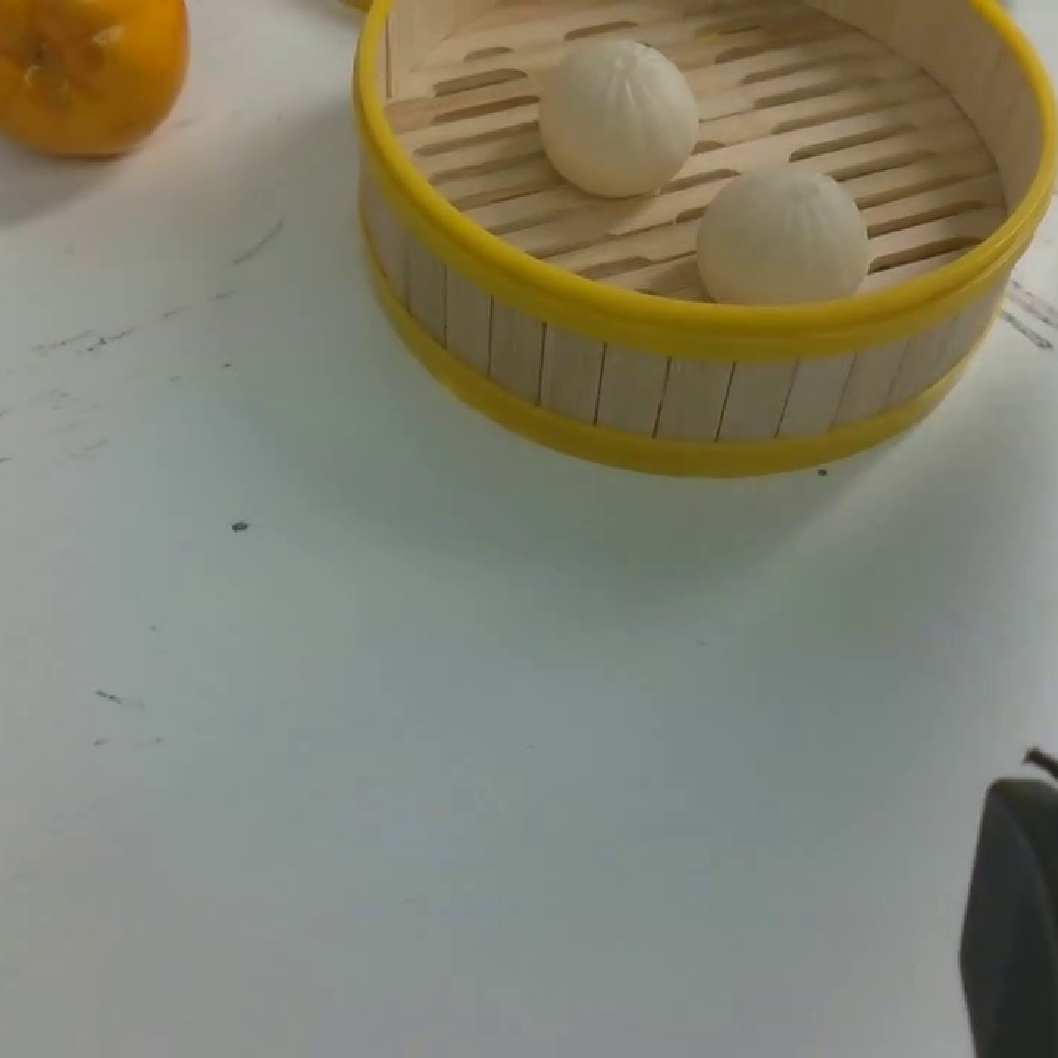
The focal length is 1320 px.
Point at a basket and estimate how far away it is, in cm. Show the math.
Position in the image: (548, 306)
Endpoints: (366, 238), (1030, 238)
Span in the image = 1030 - 366 = 664 px
Actual span: about 20.2 cm
Distance = focal length * actual span / span in the image = 1320 * 20.2 / 664 = 40.2 cm
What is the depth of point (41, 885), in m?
0.323
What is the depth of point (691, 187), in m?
0.444
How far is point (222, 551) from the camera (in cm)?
38.4
